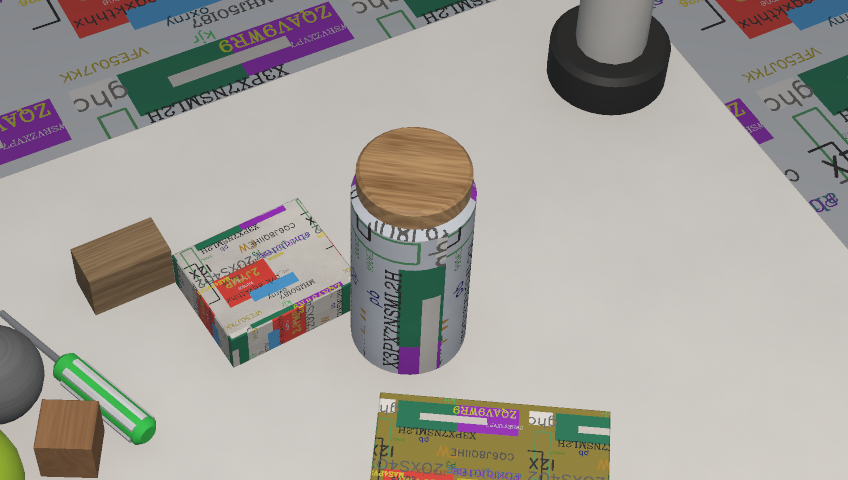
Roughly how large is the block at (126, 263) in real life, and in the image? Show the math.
Real span ≈ 5.9 cm
Edge pixels: (78, 284), (168, 246)
Span in the image = √((168 - 78)² + (284 - 246)²) = 98 px
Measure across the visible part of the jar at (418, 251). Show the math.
Real span ≈ 6.6 cm
Edge pixels: (351, 251), (471, 251)
Span in the image = 471 - 351 = 120 px
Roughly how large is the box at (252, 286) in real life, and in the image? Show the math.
Real span ≈ 9.1 cm
Edge pixels: (197, 314), (334, 247)
Span in the image = √((334 - 197)² + (314 - 247)²) = 153 px
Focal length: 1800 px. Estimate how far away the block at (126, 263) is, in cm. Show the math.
Distance = focal length · real span / span in the image = 1800 · 5.9 / 98 = 108.4 cm
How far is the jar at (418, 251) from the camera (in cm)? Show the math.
Distance = focal length · real span / span in the image = 1800 · 6.6 / 120 = 99.0 cm
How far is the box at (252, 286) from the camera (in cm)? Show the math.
Distance = focal length · real span / span in the image = 1800 · 9.1 / 153 = 107.1 cm
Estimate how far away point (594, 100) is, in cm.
118.5
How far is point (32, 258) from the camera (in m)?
1.11
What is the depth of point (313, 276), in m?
1.07
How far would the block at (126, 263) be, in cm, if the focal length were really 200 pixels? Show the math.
Distance = focal length · real span / span in the image = 200 · 5.9 / 98 = 12.0 cm
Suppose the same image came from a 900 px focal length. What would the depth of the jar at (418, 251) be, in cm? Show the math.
Distance = focal length · real span / span in the image = 900 · 6.6 / 120 = 49.5 cm
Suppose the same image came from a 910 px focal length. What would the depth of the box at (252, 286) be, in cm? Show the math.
Distance = focal length · real span / span in the image = 910 · 9.1 / 153 = 54.1 cm
